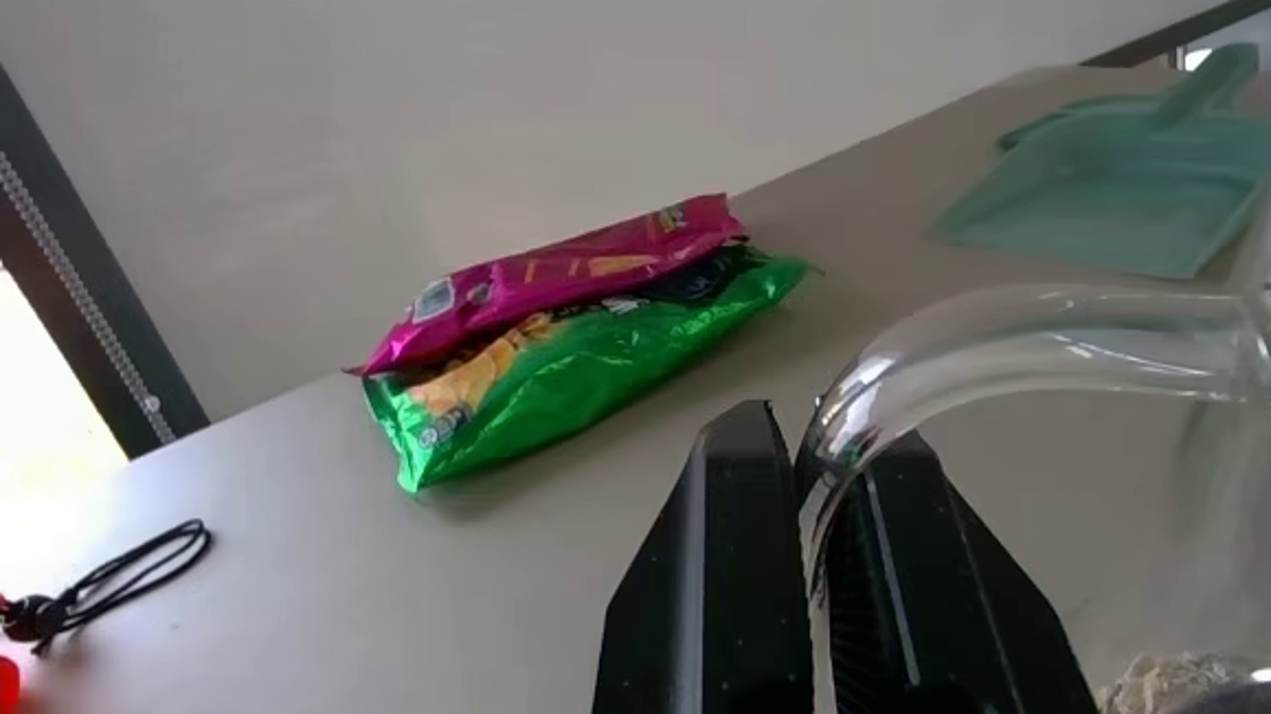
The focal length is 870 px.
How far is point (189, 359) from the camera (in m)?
0.580
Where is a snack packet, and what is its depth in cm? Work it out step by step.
Location: (530, 385)
Edges: (389, 435), (795, 285)
Size in pixels = √((795 - 389)² + (435 - 285)²) = 433 px
Actual size ≈ 19.5 cm
Distance from the camera = focal length × actual size / size in pixels = 870 × 19.5 / 433 = 39.2 cm
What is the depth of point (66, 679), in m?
0.298
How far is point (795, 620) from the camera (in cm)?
6.1
